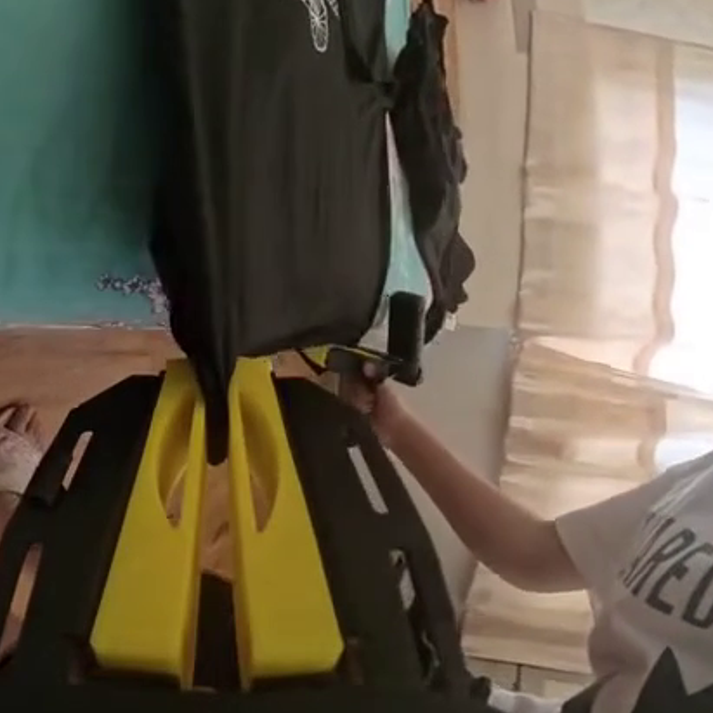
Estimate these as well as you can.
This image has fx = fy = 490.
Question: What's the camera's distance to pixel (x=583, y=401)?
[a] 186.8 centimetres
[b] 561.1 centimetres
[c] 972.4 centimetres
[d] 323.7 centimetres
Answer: [a] 186.8 centimetres

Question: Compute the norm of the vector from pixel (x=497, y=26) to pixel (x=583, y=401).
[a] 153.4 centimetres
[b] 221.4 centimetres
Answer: [a] 153.4 centimetres

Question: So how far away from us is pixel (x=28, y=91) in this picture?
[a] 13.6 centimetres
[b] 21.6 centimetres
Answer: [a] 13.6 centimetres

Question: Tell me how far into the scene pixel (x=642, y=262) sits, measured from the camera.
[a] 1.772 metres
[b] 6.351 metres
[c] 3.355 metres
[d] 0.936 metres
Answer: [a] 1.772 metres

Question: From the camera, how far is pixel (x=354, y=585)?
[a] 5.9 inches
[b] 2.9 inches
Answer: [b] 2.9 inches

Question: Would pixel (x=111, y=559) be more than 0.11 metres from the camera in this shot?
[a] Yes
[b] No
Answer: [b] No

